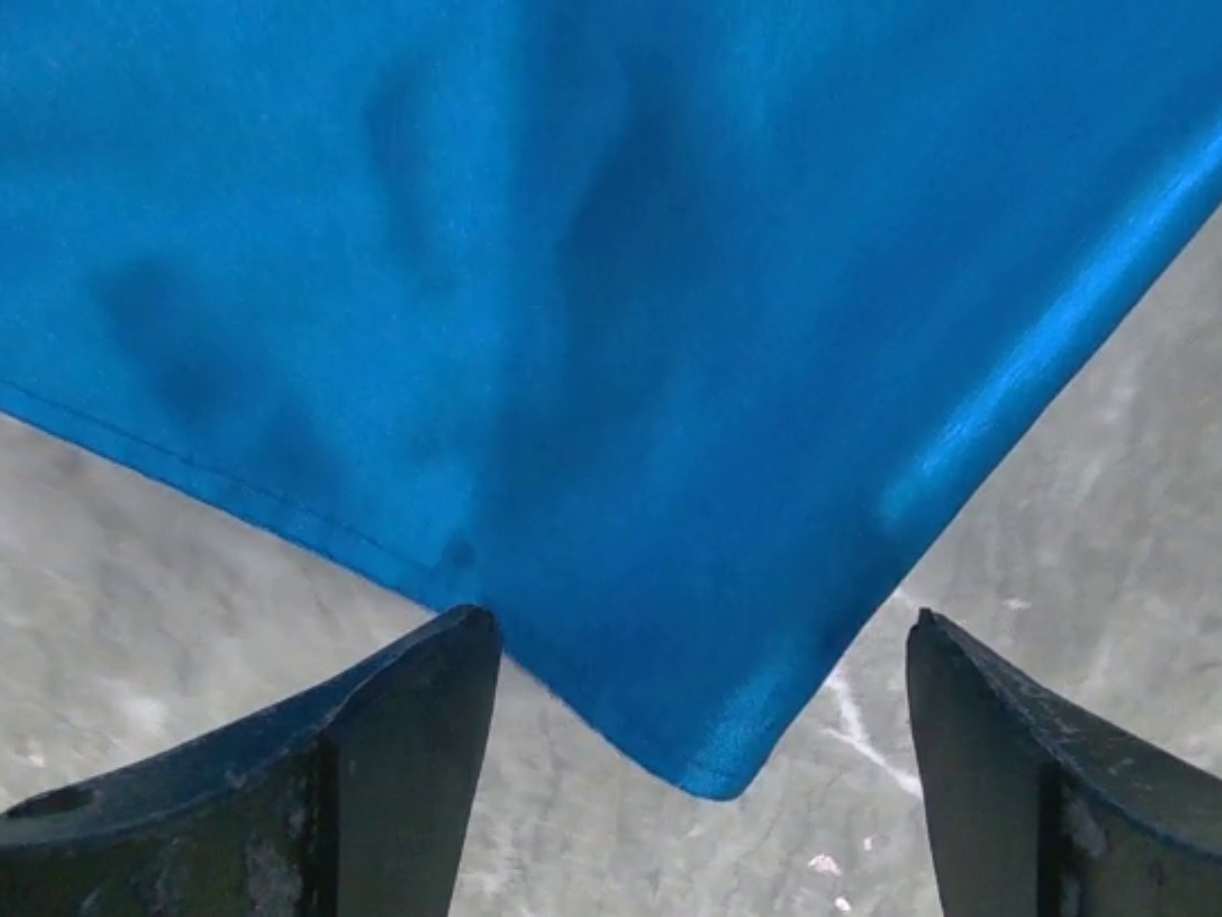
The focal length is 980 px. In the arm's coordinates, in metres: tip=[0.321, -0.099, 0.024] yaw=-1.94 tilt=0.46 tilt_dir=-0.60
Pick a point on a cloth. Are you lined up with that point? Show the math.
Cloth: pixel (575, 277)
Where the gripper would land: (696, 620)
Gap right in the picture ≈ -0.015 m
Gap up in the picture ≈ 0.051 m
Picture right, in the arm's axes = (cos(yaw), sin(yaw)) = (cos(-1.94), sin(-1.94)) = (-0.361, -0.933)
Picture up, in the arm's axes = (-sin(yaw), cos(yaw)) = (0.933, -0.361)
Move = gap right × picture right + gap up × picture up = -0.015 × (-0.361, -0.933) + 0.051 × (0.933, -0.361) = (0.053, -0.004) m
Goal = tip + move = (0.321, -0.099) + (0.053, -0.004) = (0.374, -0.103) m
Distance to move = √(0.053² + (-0.004)²) = 0.053 m
Lined up (within 0.02 m)? 0.053 ≥ 0.02, so no
